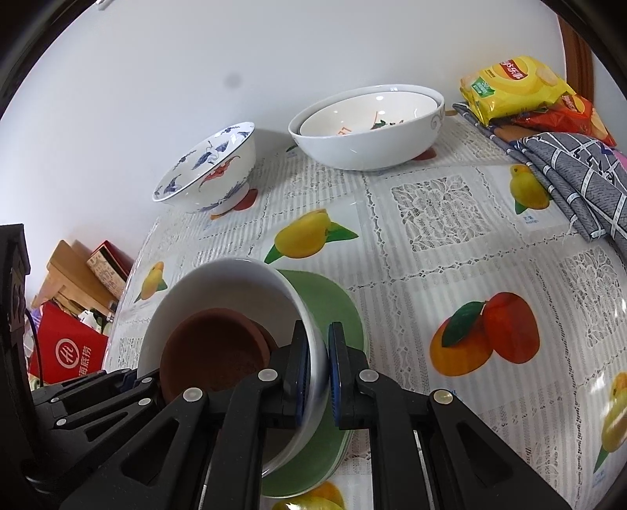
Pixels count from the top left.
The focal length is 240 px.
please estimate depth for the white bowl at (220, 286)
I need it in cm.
13.8 centimeters.
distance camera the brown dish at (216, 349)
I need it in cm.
12.6 centimeters.
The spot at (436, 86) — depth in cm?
28.4 centimeters.
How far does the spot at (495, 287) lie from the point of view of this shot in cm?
13.9 centimeters.
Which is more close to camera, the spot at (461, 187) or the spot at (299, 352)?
The spot at (299, 352).
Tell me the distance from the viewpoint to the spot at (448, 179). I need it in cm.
20.9 centimeters.
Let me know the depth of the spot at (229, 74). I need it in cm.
27.4 centimeters.
